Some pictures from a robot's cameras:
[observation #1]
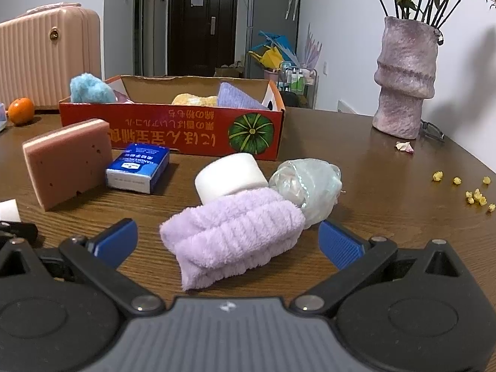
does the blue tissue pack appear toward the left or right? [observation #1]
left
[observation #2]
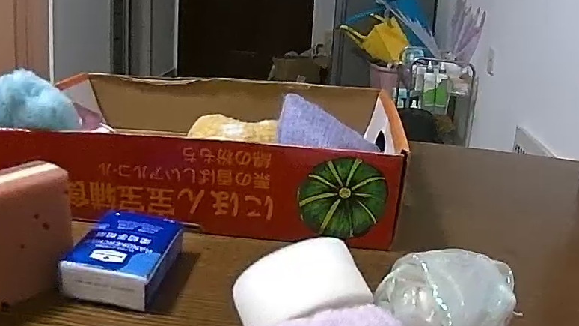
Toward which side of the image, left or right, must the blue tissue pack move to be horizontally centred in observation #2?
right
